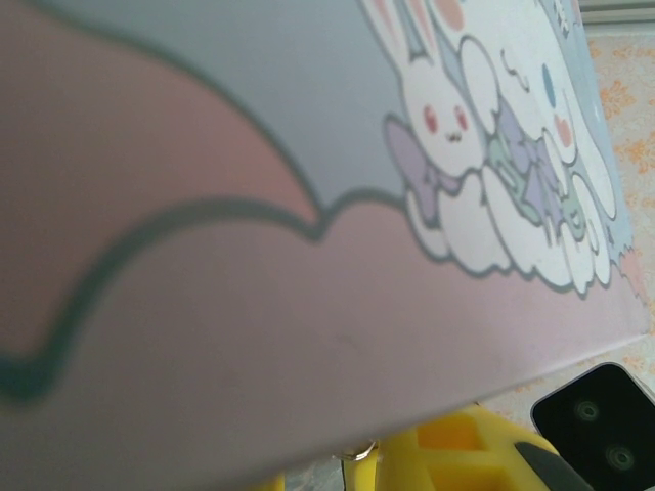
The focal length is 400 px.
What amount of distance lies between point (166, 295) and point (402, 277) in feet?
0.114

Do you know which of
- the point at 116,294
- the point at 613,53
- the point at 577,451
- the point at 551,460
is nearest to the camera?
the point at 116,294

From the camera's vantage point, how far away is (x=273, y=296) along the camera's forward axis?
1.87 inches

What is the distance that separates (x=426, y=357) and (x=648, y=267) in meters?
0.640

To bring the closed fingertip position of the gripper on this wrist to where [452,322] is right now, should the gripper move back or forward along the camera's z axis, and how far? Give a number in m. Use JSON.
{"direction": "back", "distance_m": 0.027}

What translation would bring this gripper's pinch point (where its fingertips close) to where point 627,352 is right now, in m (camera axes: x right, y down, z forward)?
(0.408, 0.107, 0.441)

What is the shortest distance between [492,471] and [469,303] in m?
0.026

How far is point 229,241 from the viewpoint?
0.150 feet

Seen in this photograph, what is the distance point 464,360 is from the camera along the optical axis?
0.067 m

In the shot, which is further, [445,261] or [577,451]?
[577,451]

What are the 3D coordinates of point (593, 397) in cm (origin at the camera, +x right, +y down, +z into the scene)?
(10.3, 5.7, 15.2)

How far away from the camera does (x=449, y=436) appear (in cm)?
6.4

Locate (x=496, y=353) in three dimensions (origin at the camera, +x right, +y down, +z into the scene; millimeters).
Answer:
(32, 20, 73)

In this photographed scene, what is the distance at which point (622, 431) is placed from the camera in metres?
0.143

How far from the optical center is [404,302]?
2.39 inches

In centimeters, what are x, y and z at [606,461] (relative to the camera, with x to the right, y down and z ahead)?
(10.1, 7.7, 14.3)

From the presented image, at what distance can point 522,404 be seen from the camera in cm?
59.0

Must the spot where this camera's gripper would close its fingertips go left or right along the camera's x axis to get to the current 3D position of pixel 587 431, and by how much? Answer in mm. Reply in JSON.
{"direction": "right", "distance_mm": 98}

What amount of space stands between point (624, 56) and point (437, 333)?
0.740 m

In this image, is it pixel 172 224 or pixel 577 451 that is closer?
pixel 172 224

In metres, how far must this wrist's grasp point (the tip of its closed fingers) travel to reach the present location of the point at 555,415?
0.115

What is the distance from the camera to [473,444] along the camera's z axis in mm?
63

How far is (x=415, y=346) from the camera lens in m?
0.060

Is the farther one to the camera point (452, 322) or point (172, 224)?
point (452, 322)

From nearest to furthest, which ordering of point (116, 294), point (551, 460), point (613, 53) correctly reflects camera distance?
point (116, 294) → point (551, 460) → point (613, 53)

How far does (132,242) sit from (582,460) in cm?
17.6

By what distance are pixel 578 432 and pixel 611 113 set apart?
0.610 m
